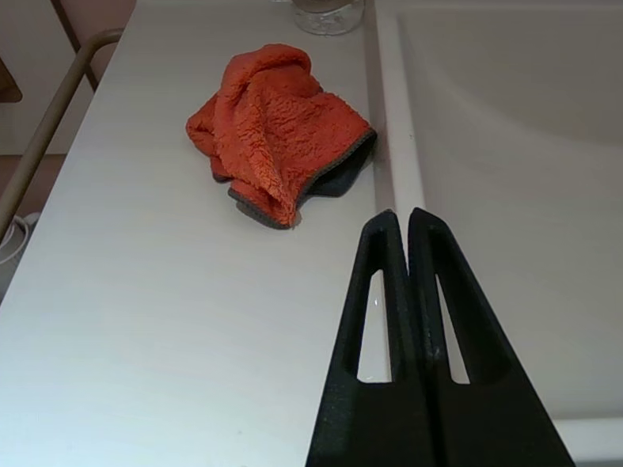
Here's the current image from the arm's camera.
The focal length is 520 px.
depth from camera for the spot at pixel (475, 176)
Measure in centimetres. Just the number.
40.1

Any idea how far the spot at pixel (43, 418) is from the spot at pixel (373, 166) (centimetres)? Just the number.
24.2

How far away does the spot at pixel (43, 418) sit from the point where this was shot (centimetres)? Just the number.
26.5

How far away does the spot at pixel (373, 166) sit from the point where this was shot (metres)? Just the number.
0.359

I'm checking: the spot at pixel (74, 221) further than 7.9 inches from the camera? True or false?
True

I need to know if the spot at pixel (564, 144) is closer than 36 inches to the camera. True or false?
True

